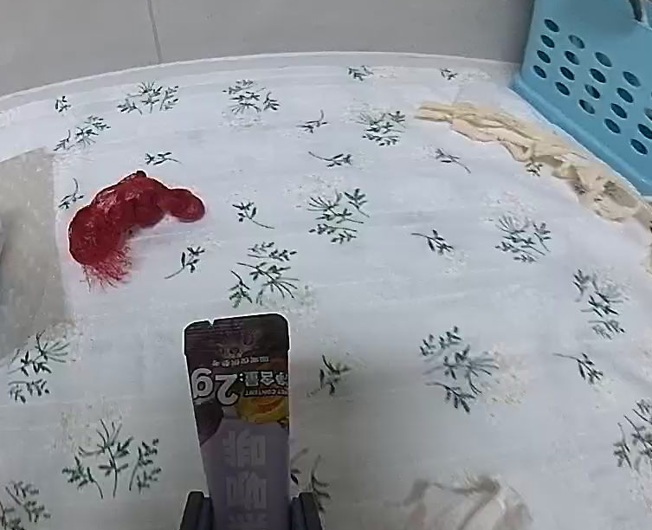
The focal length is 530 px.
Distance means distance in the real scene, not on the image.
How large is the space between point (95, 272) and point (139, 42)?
236 mm

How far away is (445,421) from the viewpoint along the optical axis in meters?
0.237

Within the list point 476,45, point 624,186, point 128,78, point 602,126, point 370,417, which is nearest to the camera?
point 370,417

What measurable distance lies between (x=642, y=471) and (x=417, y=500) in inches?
4.90

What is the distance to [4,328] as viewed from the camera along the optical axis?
0.829 feet

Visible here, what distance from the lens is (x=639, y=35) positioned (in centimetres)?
29.3

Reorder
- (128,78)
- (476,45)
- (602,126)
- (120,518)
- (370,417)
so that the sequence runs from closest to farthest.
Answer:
(120,518), (370,417), (602,126), (128,78), (476,45)

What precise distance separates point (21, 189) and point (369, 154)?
0.237m

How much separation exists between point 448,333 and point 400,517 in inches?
3.87

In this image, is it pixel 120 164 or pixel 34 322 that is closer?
pixel 34 322

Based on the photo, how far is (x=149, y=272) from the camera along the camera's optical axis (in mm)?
283

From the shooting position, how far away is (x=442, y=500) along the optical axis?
212 millimetres

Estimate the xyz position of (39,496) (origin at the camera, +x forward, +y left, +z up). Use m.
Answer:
(0.197, 0.128, -0.100)

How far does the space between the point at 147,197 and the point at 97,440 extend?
5.57 inches

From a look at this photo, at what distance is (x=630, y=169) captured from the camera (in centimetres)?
35.3

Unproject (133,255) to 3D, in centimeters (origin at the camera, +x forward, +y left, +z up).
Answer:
(29.1, 10.8, 0.8)

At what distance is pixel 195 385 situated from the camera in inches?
5.06

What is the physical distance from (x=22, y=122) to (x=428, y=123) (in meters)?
0.316

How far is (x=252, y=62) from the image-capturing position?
16.58 inches

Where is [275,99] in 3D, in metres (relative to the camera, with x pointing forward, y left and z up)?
(0.394, 0.035, 0.128)

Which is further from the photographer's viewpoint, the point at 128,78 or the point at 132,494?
the point at 128,78

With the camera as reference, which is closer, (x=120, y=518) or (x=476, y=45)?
(x=120, y=518)

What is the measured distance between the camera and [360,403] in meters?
0.240
